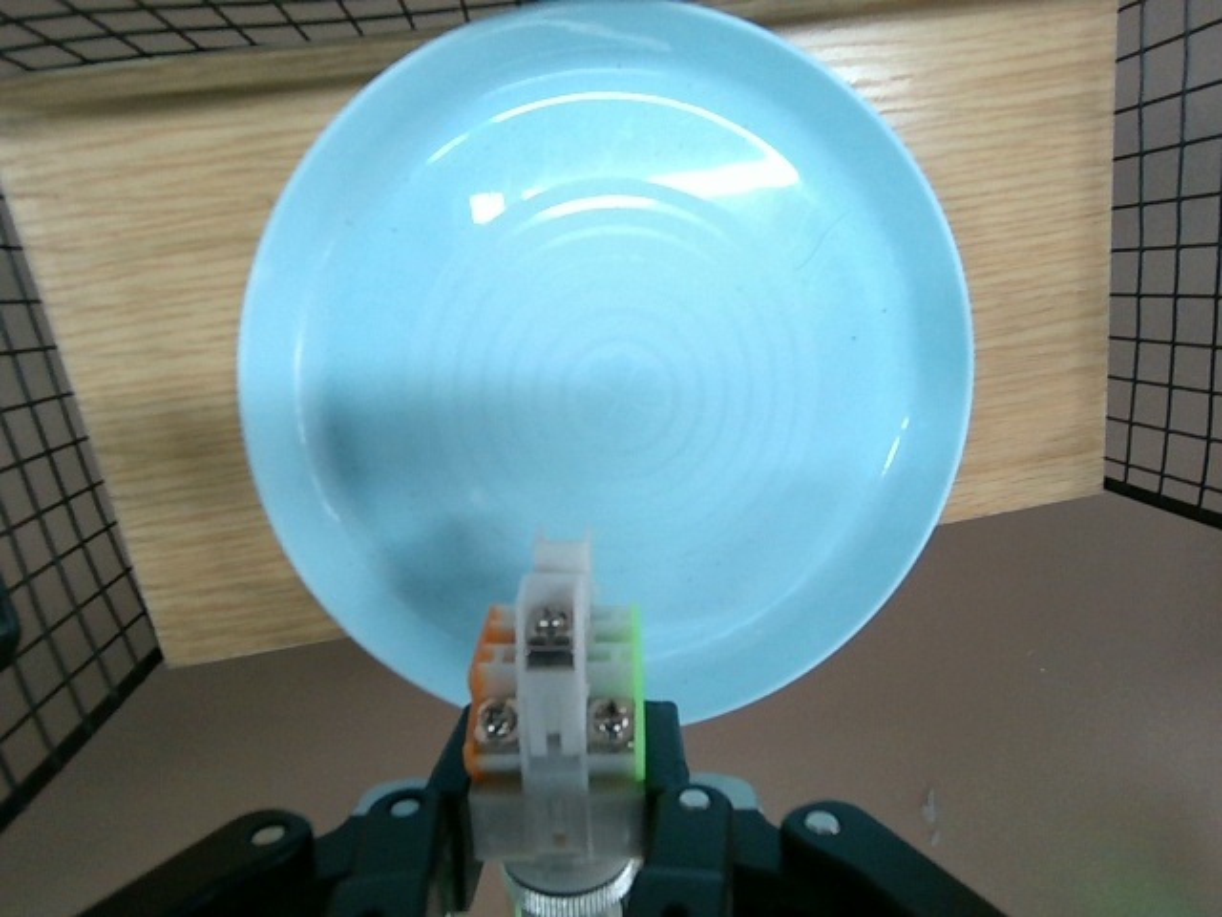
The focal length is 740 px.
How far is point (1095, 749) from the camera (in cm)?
46.3
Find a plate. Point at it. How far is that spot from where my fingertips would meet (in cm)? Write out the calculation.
Where the fingertips would meet: at (570, 746), depth ≈ 16.4 cm
Plate: at (613, 344), depth ≈ 20.1 cm
Ahead = object depth − fingertip depth = 20.1 − 16.4 = 3.7 cm
Right of the fingertips ≈ 0.9 cm
Down from the fingertips ≈ -9.5 cm
Total distance = √(ahead² + right² + down²) = √(3.7² + 0.9² + (-9.5)²) = 10.2 cm
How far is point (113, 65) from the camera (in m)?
0.172
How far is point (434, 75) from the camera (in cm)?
16.5
